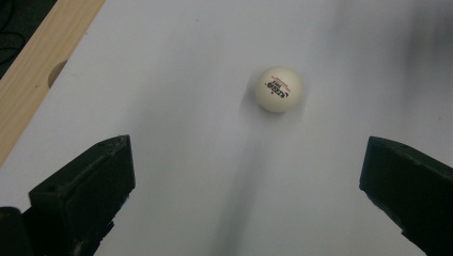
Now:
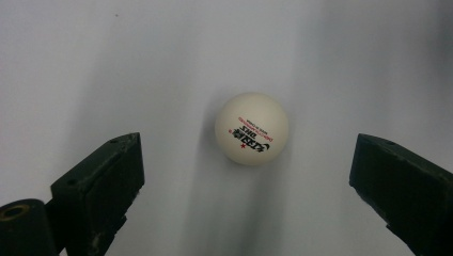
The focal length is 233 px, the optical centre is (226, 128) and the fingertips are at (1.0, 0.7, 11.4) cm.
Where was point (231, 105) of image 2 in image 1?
[267, 71]
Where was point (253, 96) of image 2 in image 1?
[281, 67]
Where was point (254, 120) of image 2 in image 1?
[280, 78]
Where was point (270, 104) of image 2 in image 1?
[292, 73]
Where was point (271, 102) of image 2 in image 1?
[292, 73]
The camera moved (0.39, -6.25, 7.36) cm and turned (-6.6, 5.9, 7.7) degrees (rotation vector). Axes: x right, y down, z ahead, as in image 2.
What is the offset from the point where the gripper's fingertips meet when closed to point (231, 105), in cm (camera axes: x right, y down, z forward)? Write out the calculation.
Same point in image 1: (267, 71)
Lens distortion: small
Without the rotation = (267, 71) rotated by (6.6, -5.9, -7.7) degrees = (234, 39)
Disparity in y = 39 - 105 = -66 px
Pixels from centre = 39 - 128 = -89 px
Depth = (focal length × move down - pixels from centre × move ahead) / disparity = (233 × (-6.25) - (-89) × 7.36) / (-66) = (-1456.25 - (-655.04)) / (-66) = -801.21 / (-66) = 12.1 cm
Right of the camera = (x - centre x) × depth / focal length = (231 - 226) × 12.1 / 233 = 0.3 cm
Down from the camera = (y - centre y) × depth / focal length = (105 - 128) × 12.1 / 233 = -1.2 cm
Offset = (right, down, depth) - fingertips = (0.3, -1.2, 12.1) - (1.0, 0.7, 11.4) = (-0.7, -1.9, 0.7) cm
Is that point where the fingertips would close? maybe
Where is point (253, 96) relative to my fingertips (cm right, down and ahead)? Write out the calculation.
Same point in image 1: (281, 67)
Lens distortion: small
Without the rotation = (281, 67) rotated by (6.6, -5.9, -7.7) degrees = (247, 33)
Disparity in y = 33 - 96 = -63 px
Pixels from centre = 33 - 128 = -95 px
Depth = (focal length × move down - pixels from centre × move ahead) / disparity = (233 × (-6.25) - (-95) × 7.36) / (-63) = (-1456.25 - (-699.2)) / (-63) = -757.05 / (-63) = 12.0 cm
Right of the camera = (x - centre x) × depth / focal length = (253 - 226) × 12.0 / 233 = 1.4 cm
Down from the camera = (y - centre y) × depth / focal length = (96 - 128) × 12.0 / 233 = -1.6 cm
Offset = (right, down, depth) - fingertips = (1.4, -1.6, 12.0) - (1.0, 0.7, 11.4) = (0.4, -2.3, 0.6) cm
Is that point where the fingertips would close? no
